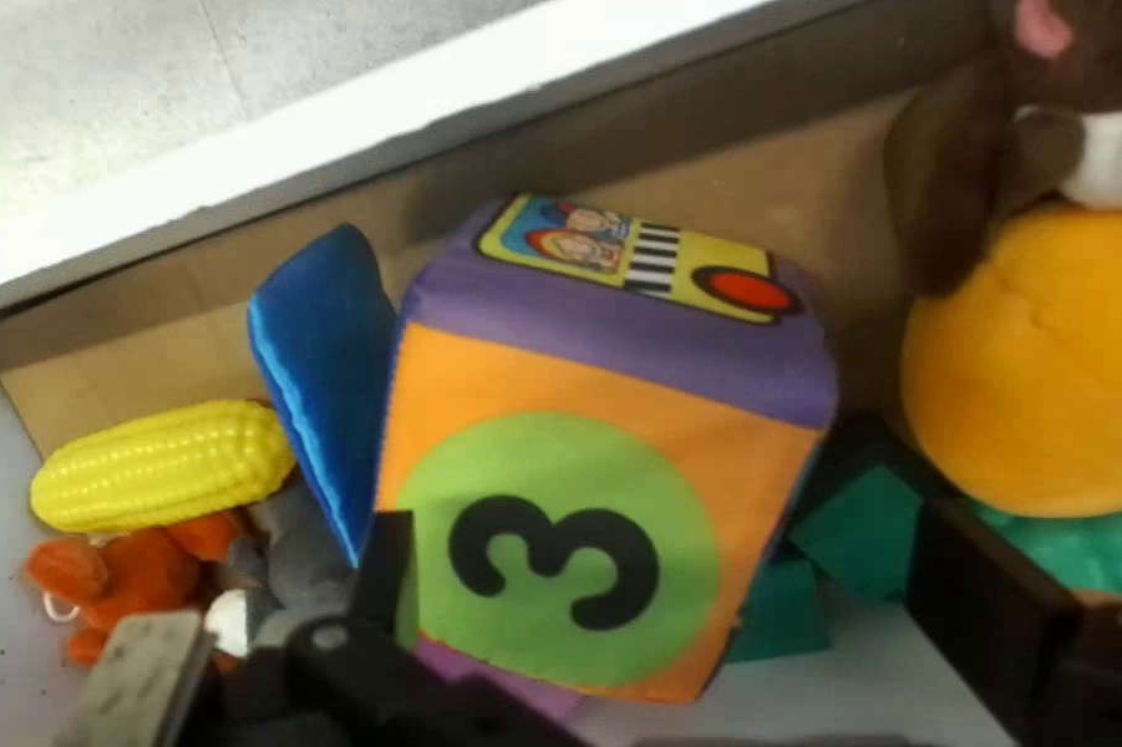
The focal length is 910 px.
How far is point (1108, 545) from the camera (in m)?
0.19
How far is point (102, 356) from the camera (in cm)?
28.5
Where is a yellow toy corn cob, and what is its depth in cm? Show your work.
Position in the image: (158, 466)
Endpoints: (145, 417), (173, 524)
Size in pixels = √((173 − 145)² + (524 − 417)²) = 111 px
Physical size ≈ 3.2 cm
Distance = focal length × physical size ÷ size in pixels = 910 × 3.2 ÷ 111 = 26.2 cm
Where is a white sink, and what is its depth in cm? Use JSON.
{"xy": [252, 176], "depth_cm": 17.7}
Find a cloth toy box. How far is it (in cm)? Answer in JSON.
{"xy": [587, 487], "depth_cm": 17.0}
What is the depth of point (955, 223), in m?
0.17
